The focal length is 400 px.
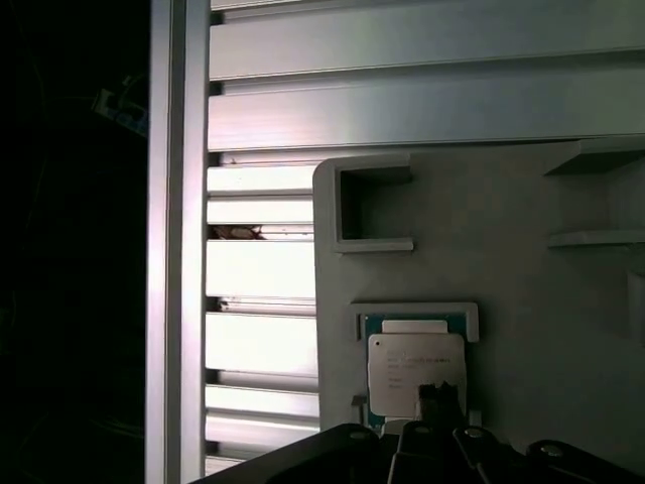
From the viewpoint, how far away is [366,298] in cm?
19.1

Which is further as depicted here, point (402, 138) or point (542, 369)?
point (402, 138)

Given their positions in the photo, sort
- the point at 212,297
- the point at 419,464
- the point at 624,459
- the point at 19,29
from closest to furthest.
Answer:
the point at 419,464
the point at 624,459
the point at 212,297
the point at 19,29

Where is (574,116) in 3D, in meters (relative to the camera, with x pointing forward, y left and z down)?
(0.178, -0.115, -0.060)

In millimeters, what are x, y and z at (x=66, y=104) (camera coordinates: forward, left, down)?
(1260, 812, -463)

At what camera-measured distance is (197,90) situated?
22.2cm

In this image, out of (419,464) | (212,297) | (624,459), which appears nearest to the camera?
(419,464)

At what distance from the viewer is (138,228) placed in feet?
3.854

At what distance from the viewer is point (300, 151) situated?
0.210 m

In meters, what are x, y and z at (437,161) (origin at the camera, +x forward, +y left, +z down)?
(0.186, -0.055, -0.041)

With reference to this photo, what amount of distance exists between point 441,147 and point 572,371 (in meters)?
0.116

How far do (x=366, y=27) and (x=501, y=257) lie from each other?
0.132 m

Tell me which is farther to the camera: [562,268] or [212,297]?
[212,297]

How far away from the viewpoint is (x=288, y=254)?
0.209 m

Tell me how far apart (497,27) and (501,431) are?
0.185 m

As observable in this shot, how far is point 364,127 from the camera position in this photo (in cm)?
20.1

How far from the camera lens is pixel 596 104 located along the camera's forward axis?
6.93 inches

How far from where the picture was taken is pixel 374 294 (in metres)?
0.190

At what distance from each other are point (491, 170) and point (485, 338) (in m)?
0.076

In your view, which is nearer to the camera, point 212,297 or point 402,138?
point 402,138

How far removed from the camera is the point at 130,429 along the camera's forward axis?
116.6cm

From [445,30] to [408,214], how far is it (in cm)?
9.2

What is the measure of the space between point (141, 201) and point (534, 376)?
1193mm
